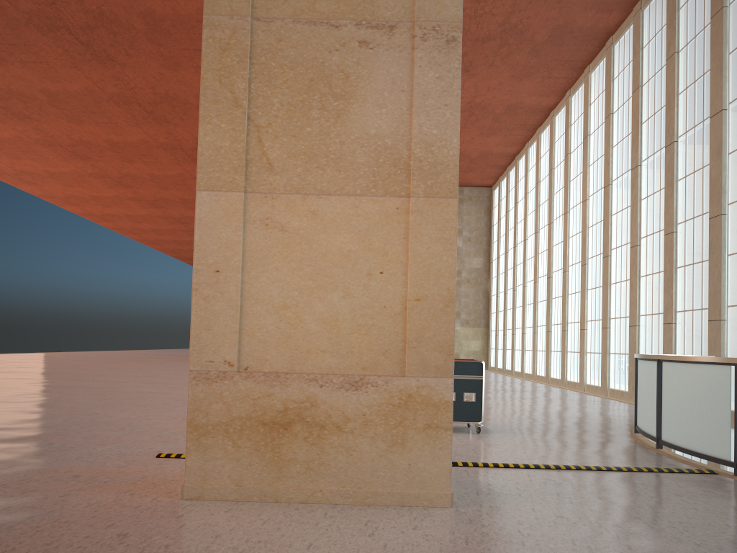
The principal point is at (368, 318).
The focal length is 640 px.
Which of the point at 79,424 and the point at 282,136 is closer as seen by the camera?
the point at 282,136

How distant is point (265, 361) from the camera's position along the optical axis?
23.9 feet

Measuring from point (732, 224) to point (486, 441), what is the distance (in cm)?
1375

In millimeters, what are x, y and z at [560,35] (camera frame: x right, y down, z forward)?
(9489, -13976, 31507)

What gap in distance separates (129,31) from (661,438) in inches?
1254

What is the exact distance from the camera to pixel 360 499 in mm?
7172

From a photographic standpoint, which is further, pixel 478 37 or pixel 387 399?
pixel 478 37

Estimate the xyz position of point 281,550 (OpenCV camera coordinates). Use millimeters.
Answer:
(-759, 2015, 5530)

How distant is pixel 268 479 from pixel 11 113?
156 feet

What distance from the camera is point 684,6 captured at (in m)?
24.4

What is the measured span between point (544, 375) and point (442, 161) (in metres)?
36.6

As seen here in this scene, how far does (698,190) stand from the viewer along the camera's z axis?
22.9 m

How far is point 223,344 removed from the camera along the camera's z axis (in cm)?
727

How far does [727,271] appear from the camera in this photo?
20841mm

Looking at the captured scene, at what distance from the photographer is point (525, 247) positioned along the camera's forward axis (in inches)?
1872

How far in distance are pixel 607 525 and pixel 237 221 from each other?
5.20m

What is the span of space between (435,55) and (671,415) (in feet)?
25.2

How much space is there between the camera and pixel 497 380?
117 ft

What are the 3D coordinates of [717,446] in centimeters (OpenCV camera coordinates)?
(542, 200, 990)

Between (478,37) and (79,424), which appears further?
(478,37)

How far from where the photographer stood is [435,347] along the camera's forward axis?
23.9ft

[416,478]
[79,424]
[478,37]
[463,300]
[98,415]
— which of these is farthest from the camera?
[463,300]

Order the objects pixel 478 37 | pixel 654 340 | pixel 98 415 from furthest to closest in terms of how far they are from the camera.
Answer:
pixel 478 37
pixel 654 340
pixel 98 415
